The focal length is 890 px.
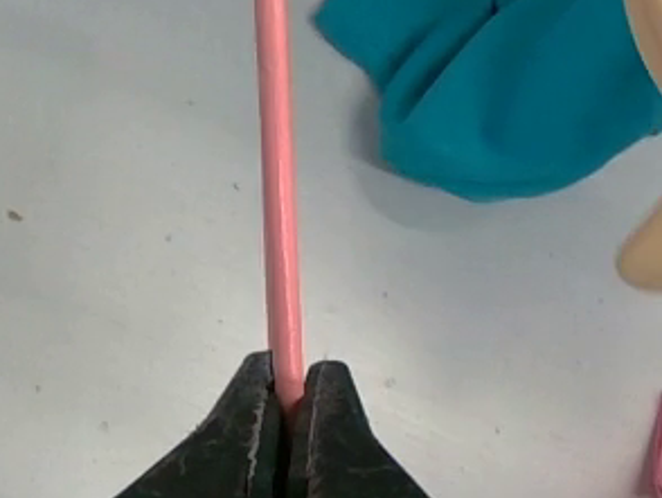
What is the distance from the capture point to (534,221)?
19.74 inches

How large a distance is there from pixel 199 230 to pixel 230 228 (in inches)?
0.63

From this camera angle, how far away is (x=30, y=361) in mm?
402

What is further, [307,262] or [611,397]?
[611,397]

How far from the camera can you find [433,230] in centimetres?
48.0

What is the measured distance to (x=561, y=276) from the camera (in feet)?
1.64

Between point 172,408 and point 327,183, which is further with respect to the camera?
point 327,183

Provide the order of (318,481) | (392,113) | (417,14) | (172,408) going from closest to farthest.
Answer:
(318,481) → (172,408) → (392,113) → (417,14)

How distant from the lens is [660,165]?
0.54 meters

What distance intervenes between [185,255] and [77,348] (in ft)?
0.22

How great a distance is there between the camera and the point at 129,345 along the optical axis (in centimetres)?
41.8

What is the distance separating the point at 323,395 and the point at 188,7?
371 mm

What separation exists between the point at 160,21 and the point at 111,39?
0.03 meters

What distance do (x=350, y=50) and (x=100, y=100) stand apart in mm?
134

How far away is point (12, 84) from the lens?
16.56 inches

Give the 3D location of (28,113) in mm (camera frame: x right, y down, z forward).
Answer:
(-143, -64, 421)

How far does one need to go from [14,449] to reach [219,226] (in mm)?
141

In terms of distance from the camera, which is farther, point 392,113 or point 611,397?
point 611,397

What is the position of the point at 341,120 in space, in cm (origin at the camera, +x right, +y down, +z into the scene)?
(0.5, -6.8, 47.3)

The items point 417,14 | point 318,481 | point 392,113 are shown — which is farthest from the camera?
point 417,14

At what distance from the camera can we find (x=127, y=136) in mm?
434

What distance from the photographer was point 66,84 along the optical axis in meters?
0.43

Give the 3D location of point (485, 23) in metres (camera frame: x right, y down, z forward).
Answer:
(0.083, -0.121, 0.477)
